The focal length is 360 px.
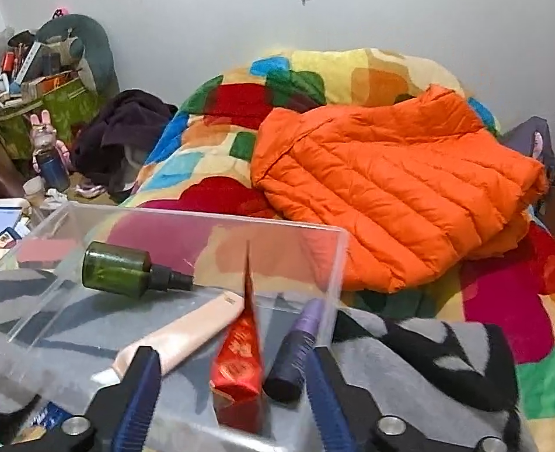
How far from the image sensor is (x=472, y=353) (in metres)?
0.24

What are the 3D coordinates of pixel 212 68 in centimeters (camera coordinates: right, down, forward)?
(-30.0, -79.2, 165.9)

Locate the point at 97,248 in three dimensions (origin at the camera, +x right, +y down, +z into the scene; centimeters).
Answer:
(-14.9, 1.6, 27.4)

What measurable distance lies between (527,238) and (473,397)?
43.4 cm

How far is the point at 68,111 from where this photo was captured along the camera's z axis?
1.48 m

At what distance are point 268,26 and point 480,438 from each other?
5.571ft

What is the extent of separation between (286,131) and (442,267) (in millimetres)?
352

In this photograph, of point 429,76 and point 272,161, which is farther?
point 429,76

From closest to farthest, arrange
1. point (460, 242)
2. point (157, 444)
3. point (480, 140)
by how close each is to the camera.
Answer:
point (157, 444) → point (460, 242) → point (480, 140)

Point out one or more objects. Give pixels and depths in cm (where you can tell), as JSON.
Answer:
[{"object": "clear plastic bin", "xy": [319, 266]}, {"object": "orange jacket", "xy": [395, 184], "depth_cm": 47.0}, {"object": "purple tube", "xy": [299, 348]}, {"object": "green bottle", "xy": [121, 269], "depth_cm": 27.6}, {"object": "peach tube", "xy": [179, 339], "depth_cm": 24.5}, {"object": "red box", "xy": [240, 354], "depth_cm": 18.3}]

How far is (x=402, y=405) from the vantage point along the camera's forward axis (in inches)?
7.95

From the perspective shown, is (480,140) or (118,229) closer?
(118,229)

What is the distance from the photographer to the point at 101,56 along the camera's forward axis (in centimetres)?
154.4

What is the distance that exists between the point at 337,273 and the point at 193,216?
0.399 ft

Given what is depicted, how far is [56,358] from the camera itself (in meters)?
0.24

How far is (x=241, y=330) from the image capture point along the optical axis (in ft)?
0.65

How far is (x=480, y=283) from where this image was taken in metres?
0.45

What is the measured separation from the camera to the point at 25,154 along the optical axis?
5.168 ft
